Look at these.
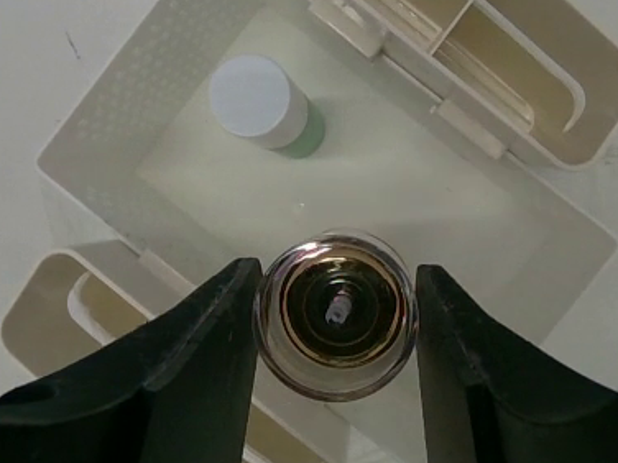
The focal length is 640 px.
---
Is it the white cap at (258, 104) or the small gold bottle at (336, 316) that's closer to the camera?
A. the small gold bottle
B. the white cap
A
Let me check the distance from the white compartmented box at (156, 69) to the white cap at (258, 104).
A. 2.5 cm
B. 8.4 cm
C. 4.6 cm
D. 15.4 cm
B
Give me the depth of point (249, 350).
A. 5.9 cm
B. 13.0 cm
B
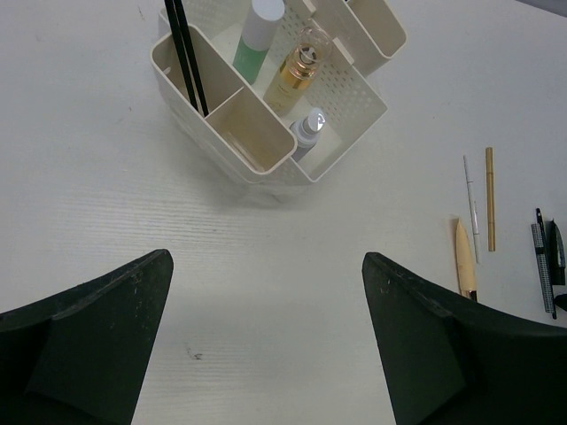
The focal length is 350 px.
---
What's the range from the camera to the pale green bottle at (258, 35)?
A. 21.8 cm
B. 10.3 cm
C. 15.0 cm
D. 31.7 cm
D
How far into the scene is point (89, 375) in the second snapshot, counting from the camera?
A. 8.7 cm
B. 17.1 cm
A
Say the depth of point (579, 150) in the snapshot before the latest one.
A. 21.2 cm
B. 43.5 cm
A
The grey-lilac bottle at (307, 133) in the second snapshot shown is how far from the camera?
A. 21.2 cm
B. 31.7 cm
B
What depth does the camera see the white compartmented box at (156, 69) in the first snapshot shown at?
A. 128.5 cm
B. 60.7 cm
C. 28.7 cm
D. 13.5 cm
C
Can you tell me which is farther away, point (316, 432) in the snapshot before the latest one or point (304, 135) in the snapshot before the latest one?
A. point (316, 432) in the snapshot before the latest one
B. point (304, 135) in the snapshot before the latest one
B
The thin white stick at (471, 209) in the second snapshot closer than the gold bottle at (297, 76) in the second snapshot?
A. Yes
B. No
B
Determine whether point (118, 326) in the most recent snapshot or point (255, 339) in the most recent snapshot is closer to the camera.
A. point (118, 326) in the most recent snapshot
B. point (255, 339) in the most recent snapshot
A
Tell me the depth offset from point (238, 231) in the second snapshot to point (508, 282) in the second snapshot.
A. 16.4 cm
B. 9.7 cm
B
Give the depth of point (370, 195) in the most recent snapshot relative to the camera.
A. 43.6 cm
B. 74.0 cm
A
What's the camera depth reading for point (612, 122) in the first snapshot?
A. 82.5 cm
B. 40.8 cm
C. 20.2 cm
C
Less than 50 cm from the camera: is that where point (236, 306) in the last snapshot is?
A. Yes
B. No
A
